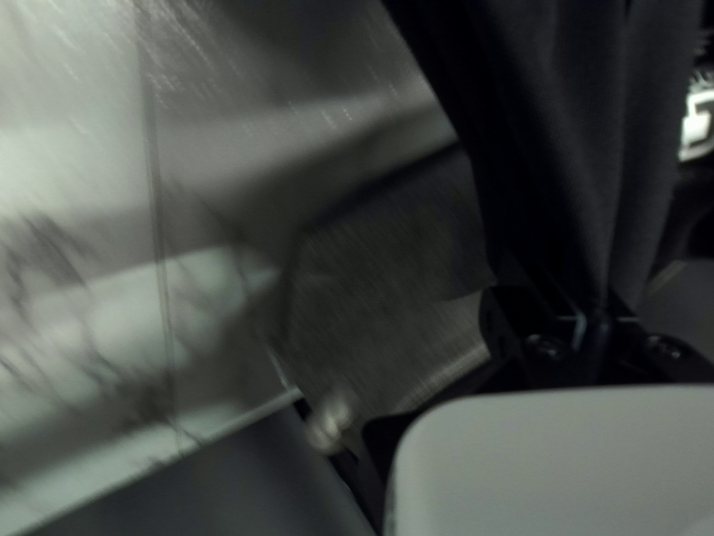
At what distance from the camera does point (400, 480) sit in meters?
0.07

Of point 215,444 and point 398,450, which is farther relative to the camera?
point 215,444

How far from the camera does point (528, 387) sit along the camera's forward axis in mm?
104

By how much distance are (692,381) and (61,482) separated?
41.5 cm

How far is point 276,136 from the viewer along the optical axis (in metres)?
0.24

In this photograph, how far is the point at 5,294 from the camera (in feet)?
0.71

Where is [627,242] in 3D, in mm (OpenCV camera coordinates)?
(74, -7, 149)

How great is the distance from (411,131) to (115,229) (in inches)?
6.60

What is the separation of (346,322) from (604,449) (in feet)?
0.79

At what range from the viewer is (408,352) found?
0.30 meters

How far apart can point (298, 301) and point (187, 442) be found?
0.22 m

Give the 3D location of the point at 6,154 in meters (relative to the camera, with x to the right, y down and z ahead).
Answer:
(-0.119, -0.038, 0.170)

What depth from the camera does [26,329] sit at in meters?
0.24

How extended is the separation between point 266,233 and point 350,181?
5.7 cm

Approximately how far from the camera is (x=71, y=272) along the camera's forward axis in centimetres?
22.8

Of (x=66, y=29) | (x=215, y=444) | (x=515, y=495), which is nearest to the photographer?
(x=515, y=495)

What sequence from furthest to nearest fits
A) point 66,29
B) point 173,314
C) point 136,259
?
point 173,314
point 136,259
point 66,29

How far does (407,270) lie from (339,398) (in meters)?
0.08

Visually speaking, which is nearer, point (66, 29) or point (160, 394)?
point (66, 29)

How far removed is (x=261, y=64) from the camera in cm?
20.5

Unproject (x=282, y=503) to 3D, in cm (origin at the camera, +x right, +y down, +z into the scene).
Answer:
(-7.0, 22.1, 48.5)

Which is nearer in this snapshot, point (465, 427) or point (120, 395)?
point (465, 427)

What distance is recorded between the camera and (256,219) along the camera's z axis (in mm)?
278
